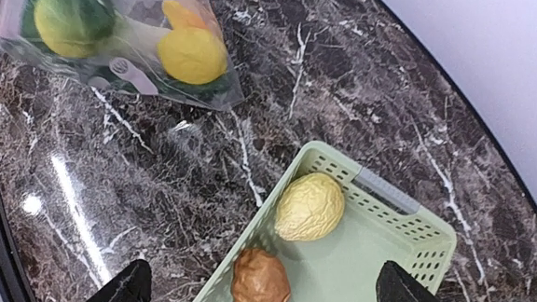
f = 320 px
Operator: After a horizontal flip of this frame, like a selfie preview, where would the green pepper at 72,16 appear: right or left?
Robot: right
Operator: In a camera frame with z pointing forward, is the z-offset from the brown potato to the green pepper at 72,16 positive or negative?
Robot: negative
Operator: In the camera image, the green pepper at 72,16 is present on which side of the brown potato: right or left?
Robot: left
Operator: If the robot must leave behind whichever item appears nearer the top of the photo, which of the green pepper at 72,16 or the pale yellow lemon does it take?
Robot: the pale yellow lemon
